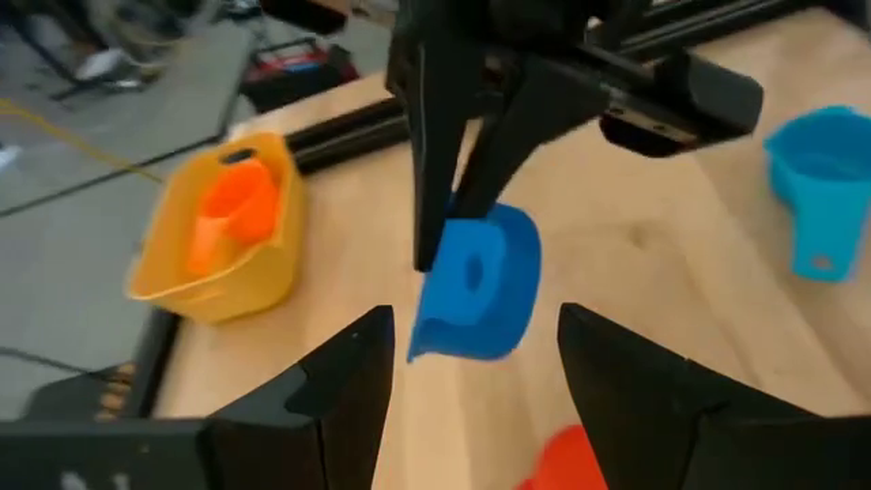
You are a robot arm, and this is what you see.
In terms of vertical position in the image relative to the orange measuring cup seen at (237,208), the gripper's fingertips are further down.
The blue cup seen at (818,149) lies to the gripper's right.
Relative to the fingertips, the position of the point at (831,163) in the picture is higher.
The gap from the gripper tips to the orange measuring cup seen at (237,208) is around 44 centimeters.
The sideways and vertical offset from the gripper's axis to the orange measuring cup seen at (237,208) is 23 centimeters to the left and 7 centimeters down.
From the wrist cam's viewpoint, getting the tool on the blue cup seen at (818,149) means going up.
